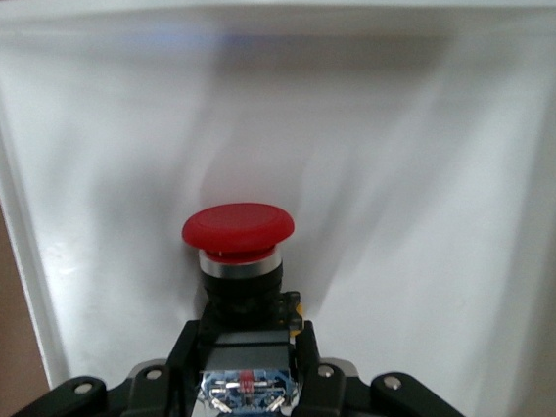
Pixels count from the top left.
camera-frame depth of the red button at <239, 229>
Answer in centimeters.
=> 12.5
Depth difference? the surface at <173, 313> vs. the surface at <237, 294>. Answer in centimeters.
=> 3.4
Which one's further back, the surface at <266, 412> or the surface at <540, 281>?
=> surface at <540, 281>
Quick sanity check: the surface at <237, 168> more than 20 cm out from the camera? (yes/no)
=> no
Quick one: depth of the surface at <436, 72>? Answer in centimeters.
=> 14.8
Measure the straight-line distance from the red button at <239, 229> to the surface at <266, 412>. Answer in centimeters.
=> 7.0
